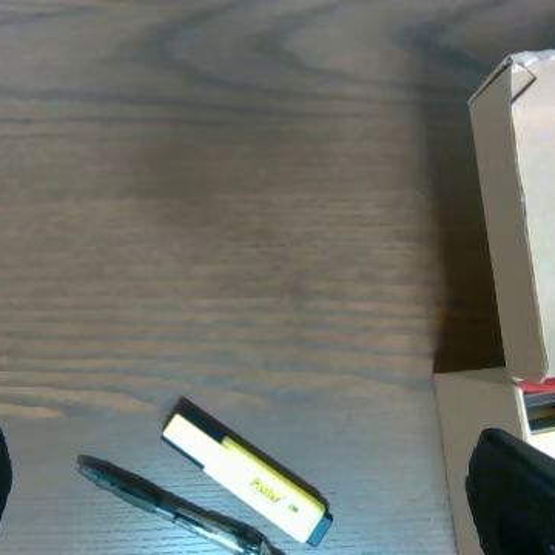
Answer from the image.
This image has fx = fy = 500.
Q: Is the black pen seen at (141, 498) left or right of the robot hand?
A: Left
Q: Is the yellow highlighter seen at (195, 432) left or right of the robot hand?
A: Left
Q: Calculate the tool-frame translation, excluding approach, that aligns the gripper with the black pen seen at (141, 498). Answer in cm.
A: Left 5.7 cm and down 18.4 cm
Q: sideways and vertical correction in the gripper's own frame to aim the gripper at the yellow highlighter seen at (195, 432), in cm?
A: Left 2.4 cm and down 14.7 cm
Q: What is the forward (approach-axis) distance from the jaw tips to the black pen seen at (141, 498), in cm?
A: 14.4 cm
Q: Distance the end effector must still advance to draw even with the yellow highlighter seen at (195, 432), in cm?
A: 16.3 cm
